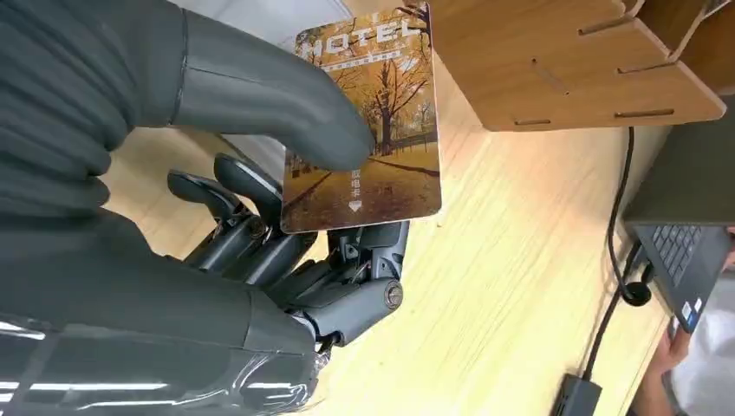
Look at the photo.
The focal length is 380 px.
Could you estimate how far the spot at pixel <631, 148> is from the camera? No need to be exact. approx. 379 millimetres
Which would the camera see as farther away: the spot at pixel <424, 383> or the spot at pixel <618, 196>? the spot at pixel <618, 196>
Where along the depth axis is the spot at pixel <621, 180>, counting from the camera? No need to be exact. approx. 385 millimetres
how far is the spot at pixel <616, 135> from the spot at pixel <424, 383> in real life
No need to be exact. approx. 303 millimetres
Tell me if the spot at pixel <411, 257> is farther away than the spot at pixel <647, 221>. no
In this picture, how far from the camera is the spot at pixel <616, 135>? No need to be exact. approx. 370 millimetres
